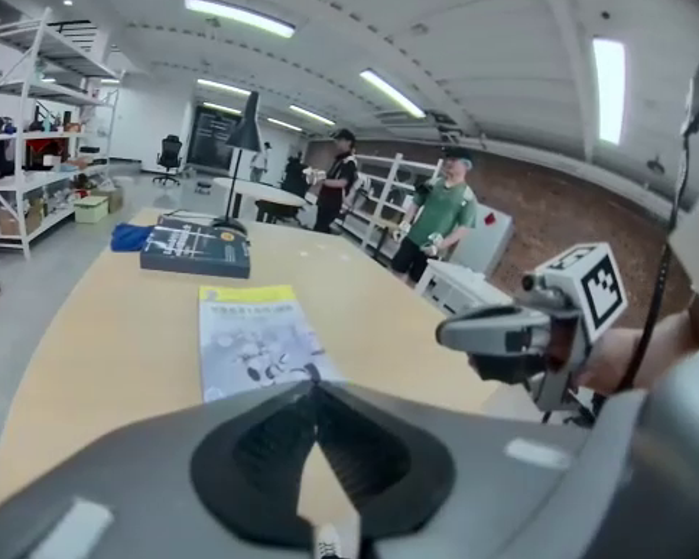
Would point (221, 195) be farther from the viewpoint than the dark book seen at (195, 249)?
yep
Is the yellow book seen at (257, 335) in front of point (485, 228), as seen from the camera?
yep
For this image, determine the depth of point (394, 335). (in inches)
It's about 20.5 inches away.
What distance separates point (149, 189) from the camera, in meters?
Its depth is about 3.105 meters.
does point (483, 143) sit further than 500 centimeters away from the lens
nope
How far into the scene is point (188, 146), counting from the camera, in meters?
The camera is 4.641 meters from point (188, 146).
